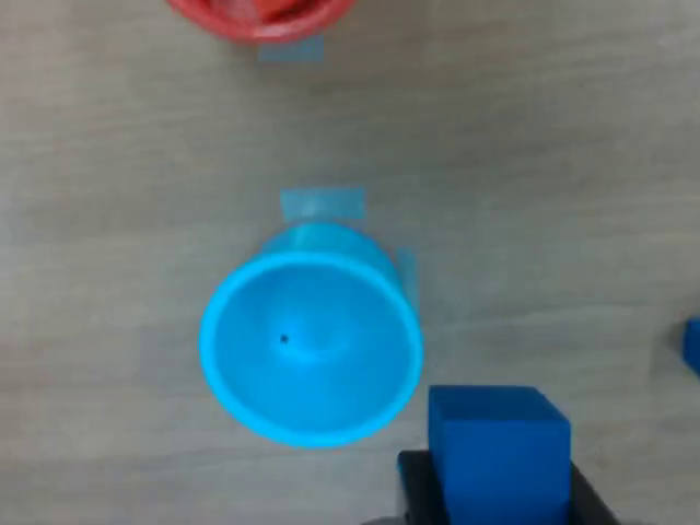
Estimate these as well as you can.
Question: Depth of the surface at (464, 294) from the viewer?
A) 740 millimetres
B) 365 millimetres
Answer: B)

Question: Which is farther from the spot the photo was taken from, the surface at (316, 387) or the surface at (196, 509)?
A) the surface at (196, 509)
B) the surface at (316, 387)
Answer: A)

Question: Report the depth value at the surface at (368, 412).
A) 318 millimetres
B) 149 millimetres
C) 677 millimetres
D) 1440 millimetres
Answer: A)

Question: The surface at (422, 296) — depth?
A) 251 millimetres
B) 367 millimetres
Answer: B)

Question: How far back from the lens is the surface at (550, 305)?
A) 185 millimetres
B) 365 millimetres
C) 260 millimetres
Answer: B)

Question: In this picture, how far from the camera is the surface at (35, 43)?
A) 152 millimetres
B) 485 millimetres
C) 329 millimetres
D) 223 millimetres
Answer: C)

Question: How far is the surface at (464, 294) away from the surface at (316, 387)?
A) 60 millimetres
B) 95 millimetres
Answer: B)

